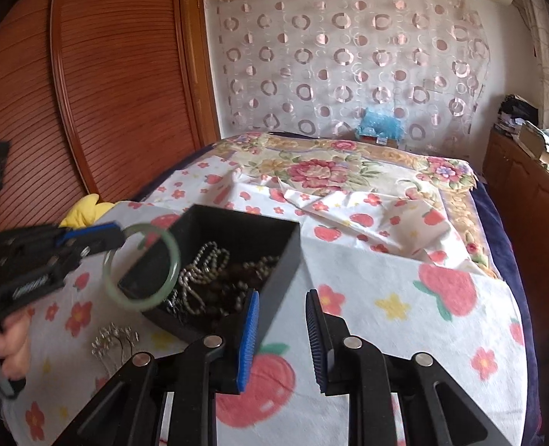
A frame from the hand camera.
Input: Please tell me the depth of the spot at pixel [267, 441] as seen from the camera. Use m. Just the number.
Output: 0.114
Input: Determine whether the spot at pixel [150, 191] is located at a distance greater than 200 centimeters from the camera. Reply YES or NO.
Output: NO
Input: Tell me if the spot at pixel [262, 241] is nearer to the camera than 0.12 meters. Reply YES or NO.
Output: NO
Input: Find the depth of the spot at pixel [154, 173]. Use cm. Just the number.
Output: 104.4
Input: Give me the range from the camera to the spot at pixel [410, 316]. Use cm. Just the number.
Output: 18.0
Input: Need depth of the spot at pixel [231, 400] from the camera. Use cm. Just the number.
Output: 14.2
